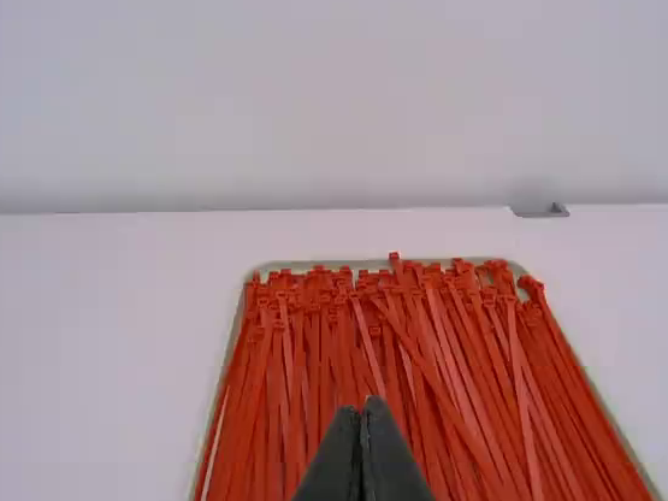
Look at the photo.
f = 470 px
distance camera to pixel (149, 277): 45.0 centimeters.
distance camera to pixel (426, 293): 39.2 centimeters.
distance camera to pixel (260, 200): 58.5 centimeters.
distance camera to pixel (312, 189): 57.9 centimeters.
